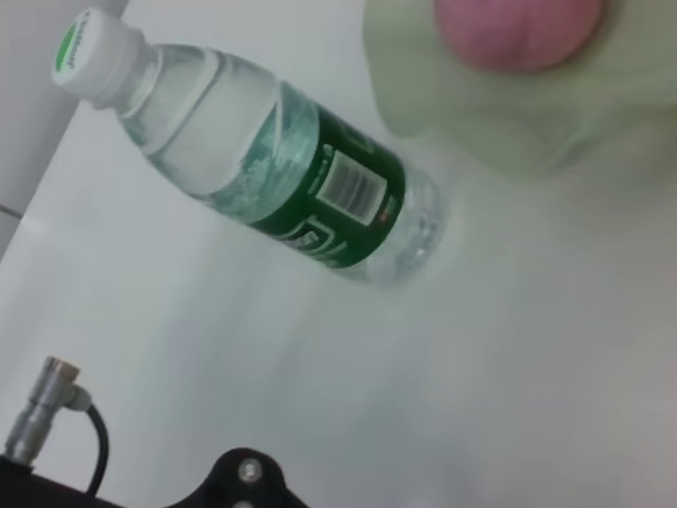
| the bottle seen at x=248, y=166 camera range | 37.9 centimetres |
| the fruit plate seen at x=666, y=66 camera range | 38.9 centimetres |
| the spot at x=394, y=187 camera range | 41.9 centimetres |
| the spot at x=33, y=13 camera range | 76.9 centimetres |
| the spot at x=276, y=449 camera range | 46.3 centimetres |
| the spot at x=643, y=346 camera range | 35.1 centimetres |
